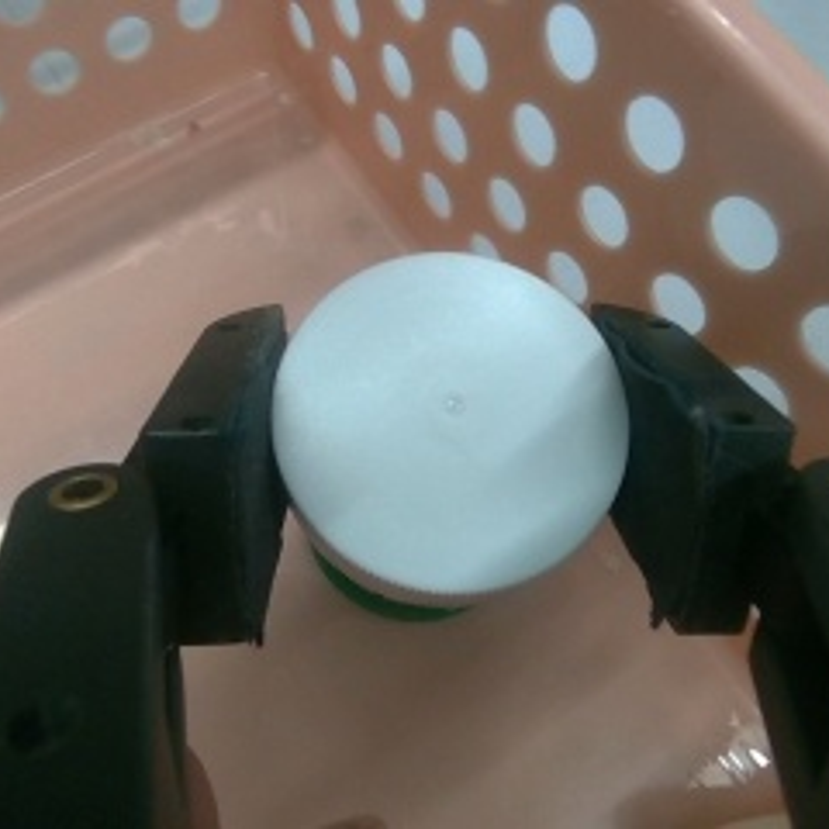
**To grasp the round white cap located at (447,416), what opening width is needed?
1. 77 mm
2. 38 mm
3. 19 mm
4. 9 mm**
2.

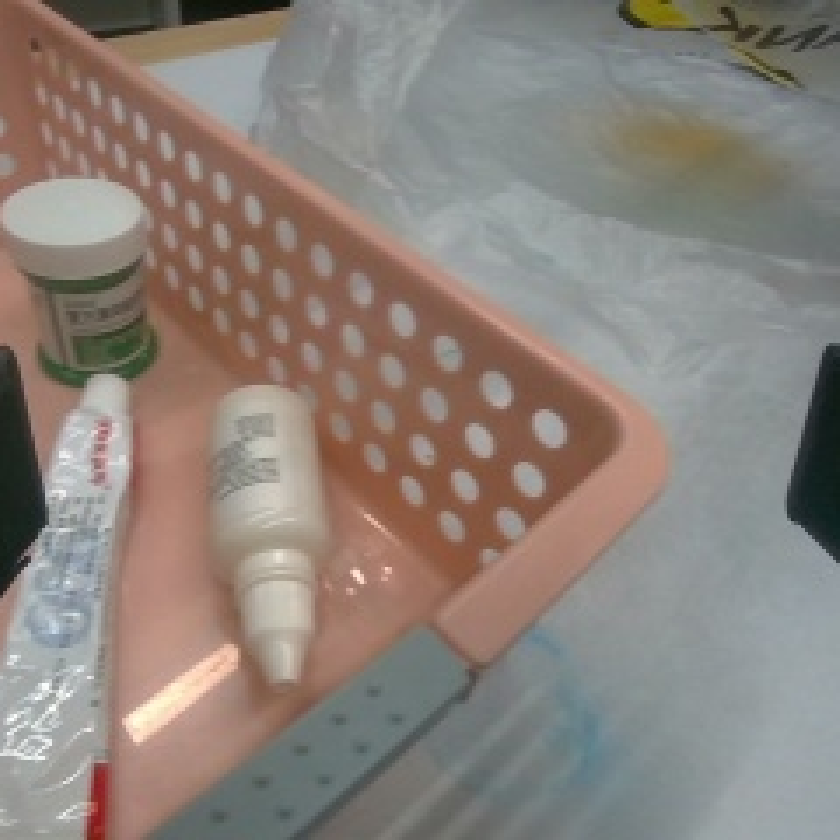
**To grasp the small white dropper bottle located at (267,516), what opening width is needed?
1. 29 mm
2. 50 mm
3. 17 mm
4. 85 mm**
1.

